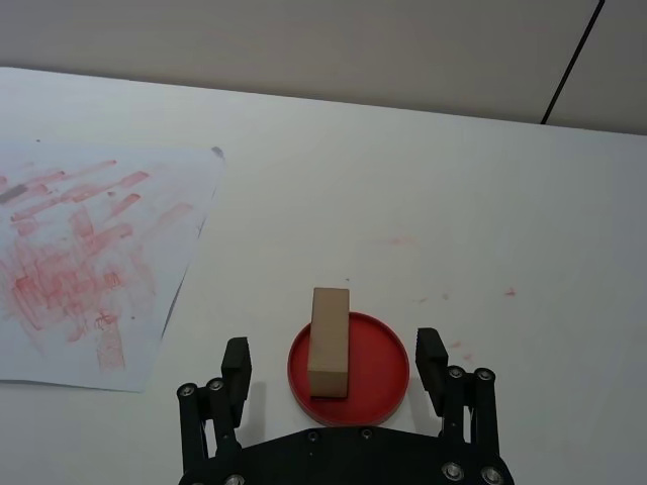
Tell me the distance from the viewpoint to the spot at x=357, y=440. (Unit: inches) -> About 4.3 in.
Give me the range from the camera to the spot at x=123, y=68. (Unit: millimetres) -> About 410 mm.
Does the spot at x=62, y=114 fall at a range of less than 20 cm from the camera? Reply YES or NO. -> NO.
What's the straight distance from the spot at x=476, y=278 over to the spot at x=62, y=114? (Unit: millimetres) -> About 386 mm.
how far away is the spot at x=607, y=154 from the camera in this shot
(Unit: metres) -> About 0.358 m.
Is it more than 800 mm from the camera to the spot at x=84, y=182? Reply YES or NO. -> NO.
